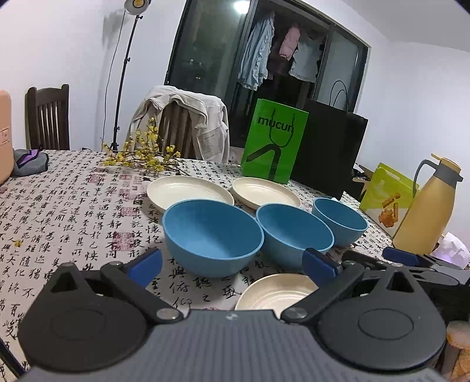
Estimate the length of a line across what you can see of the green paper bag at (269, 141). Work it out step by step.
Physical size ≈ 18.6 cm
Opposite edges: (247, 135), (298, 149)
Size in the image = √((298 − 247)² + (149 − 135)²) = 53 px
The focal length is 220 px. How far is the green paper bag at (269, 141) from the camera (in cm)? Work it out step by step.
Distance from the camera = focal length × physical size / size in the image = 220 × 18.6 / 53 = 77.2 cm
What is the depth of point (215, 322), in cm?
5.7
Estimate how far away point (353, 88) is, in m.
2.444
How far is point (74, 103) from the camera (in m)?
1.106
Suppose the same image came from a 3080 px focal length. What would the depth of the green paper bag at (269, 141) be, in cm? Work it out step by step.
Distance from the camera = focal length × physical size / size in the image = 3080 × 18.6 / 53 = 1080.9 cm
